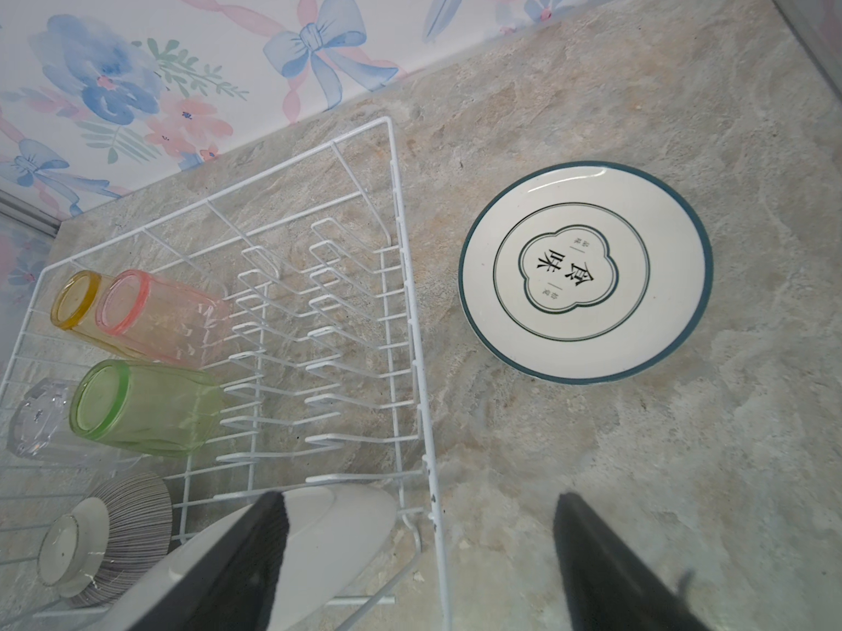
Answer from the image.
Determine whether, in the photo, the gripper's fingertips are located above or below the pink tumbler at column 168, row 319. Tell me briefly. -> In the photo, the gripper's fingertips are below the pink tumbler at column 168, row 319.
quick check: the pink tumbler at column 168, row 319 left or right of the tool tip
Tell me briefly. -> Left, that's it.
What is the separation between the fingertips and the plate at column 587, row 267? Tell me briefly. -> Close to 26.0 cm.
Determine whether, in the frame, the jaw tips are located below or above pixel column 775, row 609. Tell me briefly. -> In the frame, the jaw tips are above pixel column 775, row 609.
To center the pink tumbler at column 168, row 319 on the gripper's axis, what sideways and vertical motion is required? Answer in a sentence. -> The sideways and vertical offset from the gripper's axis to the pink tumbler at column 168, row 319 is 24.3 cm left and 9.1 cm down.
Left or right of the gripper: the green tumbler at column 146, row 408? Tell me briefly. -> Easy: left.
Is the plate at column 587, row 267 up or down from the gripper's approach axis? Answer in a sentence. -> To aim directly at the plate at column 587, row 267, the end effector must shift, in its own frame, down.
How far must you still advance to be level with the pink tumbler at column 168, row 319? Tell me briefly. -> 25.9 cm forward.
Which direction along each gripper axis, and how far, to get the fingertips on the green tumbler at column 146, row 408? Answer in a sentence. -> Go 23.0 cm left, 13.0 cm down and 18.4 cm forward.
